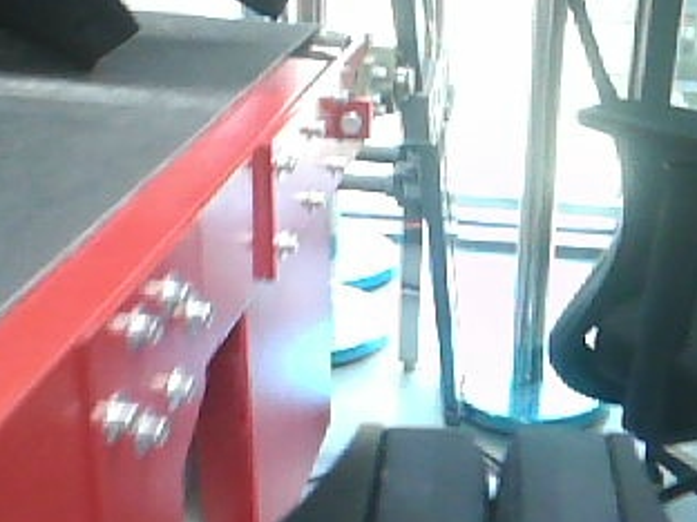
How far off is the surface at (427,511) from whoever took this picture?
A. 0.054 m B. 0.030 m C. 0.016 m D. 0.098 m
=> D.
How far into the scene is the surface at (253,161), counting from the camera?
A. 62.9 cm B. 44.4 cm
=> A.
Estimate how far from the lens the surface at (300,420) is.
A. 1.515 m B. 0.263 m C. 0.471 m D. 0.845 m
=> D.
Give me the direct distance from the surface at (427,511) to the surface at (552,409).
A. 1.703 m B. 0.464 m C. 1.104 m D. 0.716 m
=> A.
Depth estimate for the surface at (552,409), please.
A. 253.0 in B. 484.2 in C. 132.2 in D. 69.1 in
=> D.
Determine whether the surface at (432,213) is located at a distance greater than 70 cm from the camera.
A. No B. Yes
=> B.
